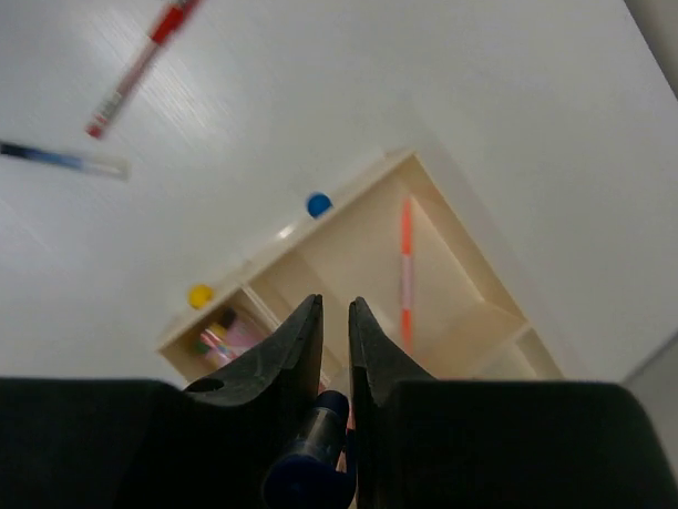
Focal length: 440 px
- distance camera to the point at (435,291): 39 cm
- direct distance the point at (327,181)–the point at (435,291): 14 cm
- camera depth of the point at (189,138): 34 cm
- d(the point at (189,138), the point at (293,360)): 29 cm
